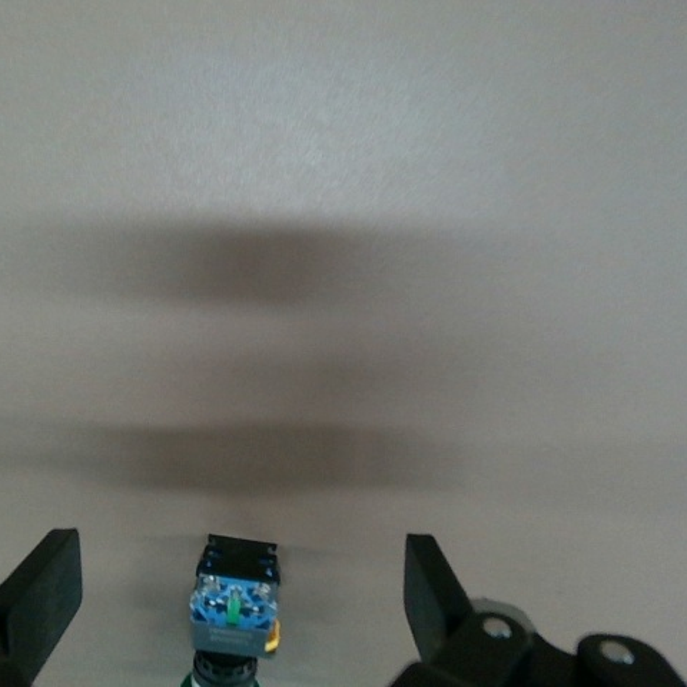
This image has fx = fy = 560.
Prompt: Tell me the sideways offset of the button located at (238, 608) relative to the end effector. [meters] Format: JSON Use signs: + is right.
Response: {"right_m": -0.008}

Prompt: how far ahead along the gripper direction is the button located at (238, 608)
[meters] Format: JSON
Response: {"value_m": 0.061}

